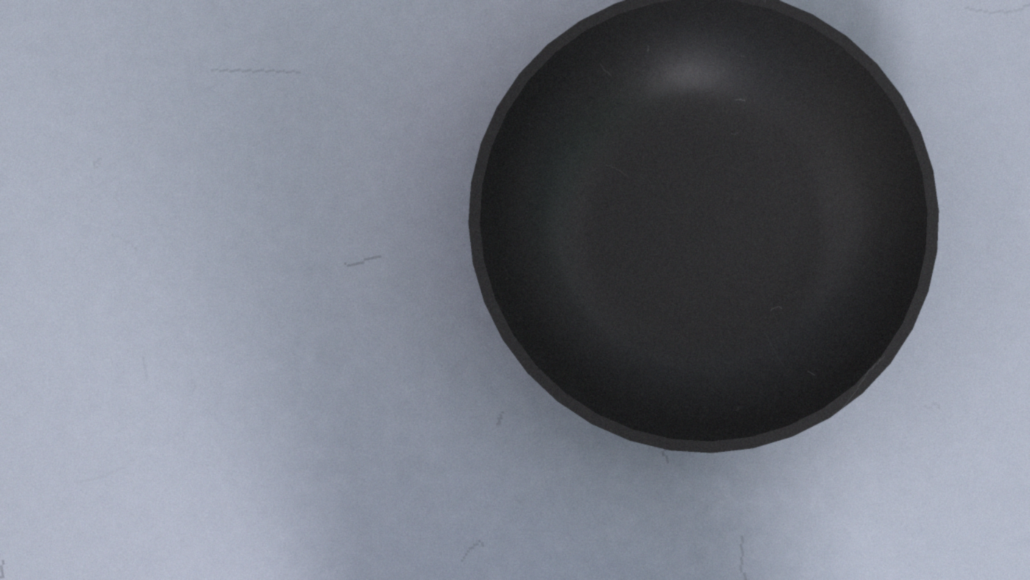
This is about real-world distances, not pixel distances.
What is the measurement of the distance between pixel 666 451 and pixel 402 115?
11.7 cm

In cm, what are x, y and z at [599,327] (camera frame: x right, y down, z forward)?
(2.3, 1.0, 52.4)

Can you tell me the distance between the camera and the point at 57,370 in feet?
1.742

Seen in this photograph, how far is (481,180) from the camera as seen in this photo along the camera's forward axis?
19.94 inches

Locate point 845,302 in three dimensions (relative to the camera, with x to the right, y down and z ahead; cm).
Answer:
(8.8, 0.3, 51.9)

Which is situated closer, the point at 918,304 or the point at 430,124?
the point at 918,304

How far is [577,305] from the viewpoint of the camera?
52.4 cm

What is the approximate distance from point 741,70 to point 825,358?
0.081 metres

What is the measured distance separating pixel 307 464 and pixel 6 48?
0.143m

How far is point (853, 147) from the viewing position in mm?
521

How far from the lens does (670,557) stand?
1.718ft

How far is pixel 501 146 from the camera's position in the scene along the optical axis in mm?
511

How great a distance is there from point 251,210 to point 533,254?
0.261ft

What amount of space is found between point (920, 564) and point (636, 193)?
12.6 centimetres

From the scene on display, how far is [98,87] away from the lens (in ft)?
1.768

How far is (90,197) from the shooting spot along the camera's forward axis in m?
0.536

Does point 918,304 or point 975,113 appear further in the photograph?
point 975,113

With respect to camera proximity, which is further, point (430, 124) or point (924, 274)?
point (430, 124)

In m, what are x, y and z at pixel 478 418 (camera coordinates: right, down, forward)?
(-0.010, 0.035, 0.528)

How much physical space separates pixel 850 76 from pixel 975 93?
4.5 centimetres

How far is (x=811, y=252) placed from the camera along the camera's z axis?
52.8 cm
